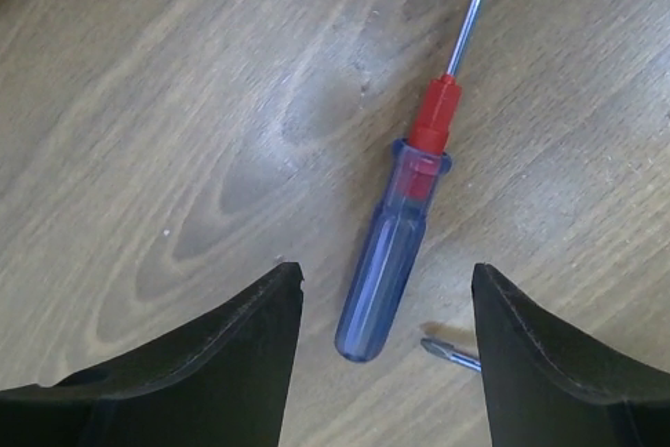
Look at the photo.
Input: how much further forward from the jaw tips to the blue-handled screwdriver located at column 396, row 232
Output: 2.7 cm
